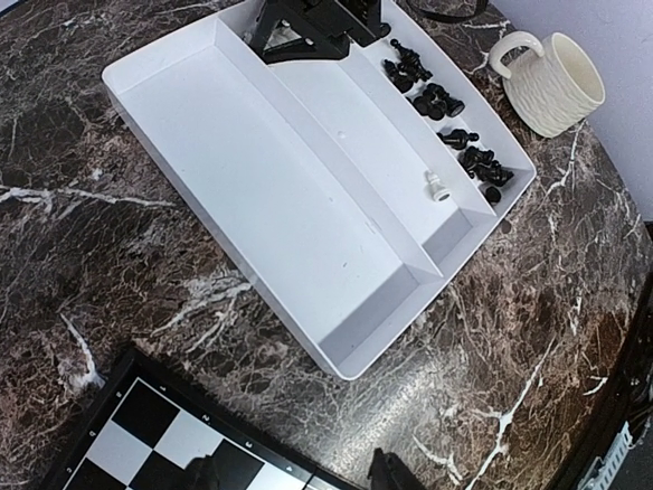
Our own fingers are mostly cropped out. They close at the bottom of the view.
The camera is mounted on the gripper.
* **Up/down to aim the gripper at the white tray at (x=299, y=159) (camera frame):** Up
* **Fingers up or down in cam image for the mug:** Up
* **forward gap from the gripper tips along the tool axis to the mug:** 11 in
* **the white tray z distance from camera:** 11 in
